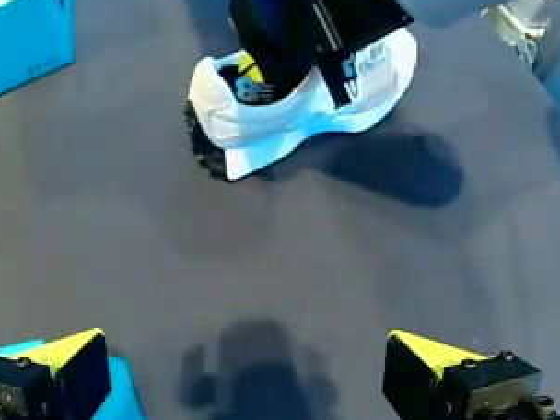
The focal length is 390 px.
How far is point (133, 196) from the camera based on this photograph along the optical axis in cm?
38.9

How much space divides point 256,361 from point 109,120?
0.322 meters

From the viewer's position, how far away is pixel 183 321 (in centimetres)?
33.9

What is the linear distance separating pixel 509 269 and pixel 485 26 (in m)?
0.408

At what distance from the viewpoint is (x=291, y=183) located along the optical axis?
400mm

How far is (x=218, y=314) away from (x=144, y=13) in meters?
0.457

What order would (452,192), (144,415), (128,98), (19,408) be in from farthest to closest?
(128,98), (452,192), (144,415), (19,408)

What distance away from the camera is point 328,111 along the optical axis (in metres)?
0.375

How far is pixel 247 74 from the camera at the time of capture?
347 mm

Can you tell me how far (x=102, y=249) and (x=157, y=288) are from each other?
7.3cm

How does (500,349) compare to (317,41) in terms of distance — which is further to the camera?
(500,349)

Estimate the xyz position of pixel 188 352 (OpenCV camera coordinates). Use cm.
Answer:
(-8.0, 12.9, 32.8)

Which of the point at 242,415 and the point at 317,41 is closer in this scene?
the point at 317,41

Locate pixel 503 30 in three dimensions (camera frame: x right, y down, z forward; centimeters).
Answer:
(106.7, -81.4, 146.4)

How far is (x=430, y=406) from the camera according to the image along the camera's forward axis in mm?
84

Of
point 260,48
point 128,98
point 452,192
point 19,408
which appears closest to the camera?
point 19,408

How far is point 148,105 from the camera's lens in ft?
1.443

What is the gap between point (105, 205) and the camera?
15.11 inches

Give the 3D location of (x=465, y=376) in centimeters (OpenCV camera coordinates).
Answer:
(4.2, 3.8, 7.5)

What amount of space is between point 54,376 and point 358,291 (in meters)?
0.315

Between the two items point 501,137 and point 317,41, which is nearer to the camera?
point 317,41

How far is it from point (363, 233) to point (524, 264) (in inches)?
7.58

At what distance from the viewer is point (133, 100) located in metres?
0.443
